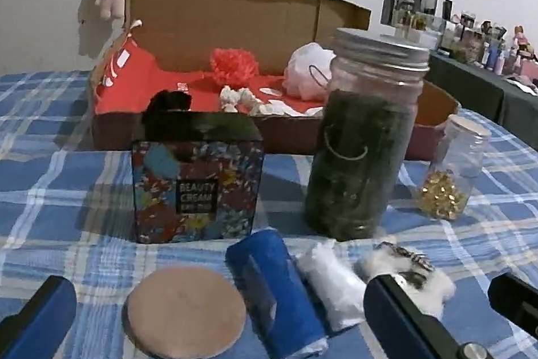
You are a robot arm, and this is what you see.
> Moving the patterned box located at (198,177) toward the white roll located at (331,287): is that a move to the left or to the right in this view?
Right.
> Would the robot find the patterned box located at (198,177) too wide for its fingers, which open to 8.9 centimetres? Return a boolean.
False
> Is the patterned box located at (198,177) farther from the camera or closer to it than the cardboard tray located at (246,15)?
Closer.
